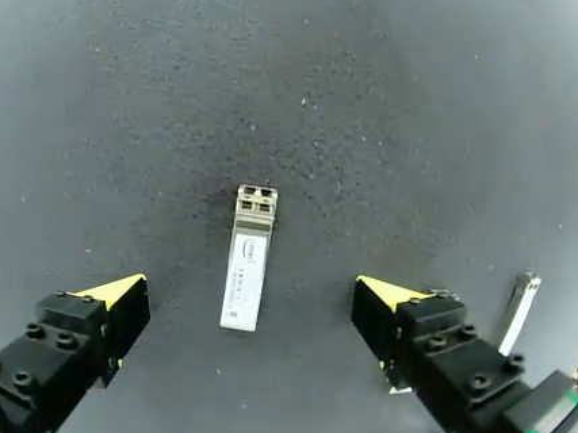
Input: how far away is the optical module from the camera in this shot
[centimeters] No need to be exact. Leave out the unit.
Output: 10
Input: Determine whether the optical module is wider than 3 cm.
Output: No.
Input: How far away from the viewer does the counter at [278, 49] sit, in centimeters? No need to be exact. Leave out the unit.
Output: 11
